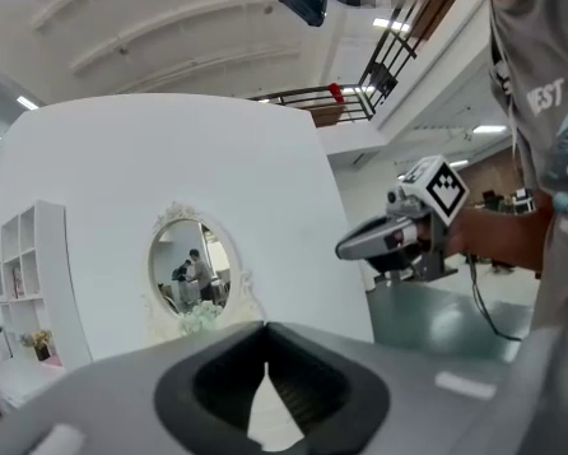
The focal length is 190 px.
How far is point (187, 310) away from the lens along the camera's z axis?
975 mm

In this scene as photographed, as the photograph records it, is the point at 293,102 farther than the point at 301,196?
Yes

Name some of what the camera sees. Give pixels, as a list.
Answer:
- mirror (186, 270)

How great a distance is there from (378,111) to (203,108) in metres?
3.058

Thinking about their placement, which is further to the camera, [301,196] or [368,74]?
[368,74]

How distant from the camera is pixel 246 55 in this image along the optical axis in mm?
3786

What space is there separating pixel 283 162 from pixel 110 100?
1.589m

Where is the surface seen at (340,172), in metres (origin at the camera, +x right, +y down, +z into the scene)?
(1.276, -1.214, 4.174)

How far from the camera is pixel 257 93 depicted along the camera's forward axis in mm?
5010

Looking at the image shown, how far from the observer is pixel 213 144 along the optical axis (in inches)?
40.85

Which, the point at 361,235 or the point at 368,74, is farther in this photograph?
the point at 368,74

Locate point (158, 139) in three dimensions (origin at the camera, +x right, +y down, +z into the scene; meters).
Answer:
(-0.789, -0.574, 1.007)

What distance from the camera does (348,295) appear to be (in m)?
1.043

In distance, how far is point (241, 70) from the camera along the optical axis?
4.174 metres

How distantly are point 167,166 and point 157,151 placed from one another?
0.148 meters

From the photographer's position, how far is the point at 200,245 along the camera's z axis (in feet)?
3.294

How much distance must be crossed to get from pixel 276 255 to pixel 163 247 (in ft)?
2.152

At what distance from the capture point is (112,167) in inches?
37.89
